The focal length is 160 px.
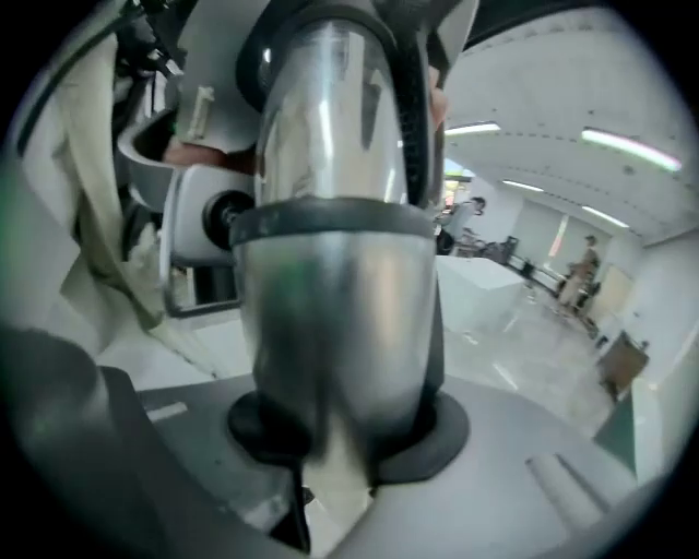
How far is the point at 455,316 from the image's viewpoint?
1415mm

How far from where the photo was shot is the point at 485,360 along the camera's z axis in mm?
1138

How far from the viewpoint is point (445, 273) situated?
1.527m

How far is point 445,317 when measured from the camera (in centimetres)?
154.0

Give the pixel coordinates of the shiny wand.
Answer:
(328, 218)

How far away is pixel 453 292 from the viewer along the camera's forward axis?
56.43 inches

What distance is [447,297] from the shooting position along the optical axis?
150.8 centimetres
